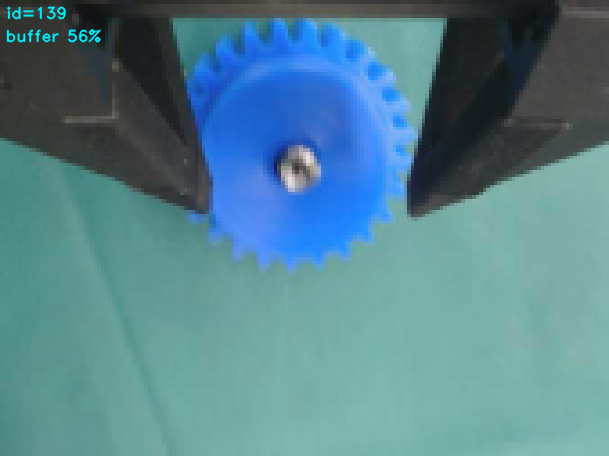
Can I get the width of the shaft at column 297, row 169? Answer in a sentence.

The shaft at column 297, row 169 measures 1.2 cm across.

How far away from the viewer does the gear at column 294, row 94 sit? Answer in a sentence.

From the viewpoint of this photo, the gear at column 294, row 94 is 17.9 cm away.

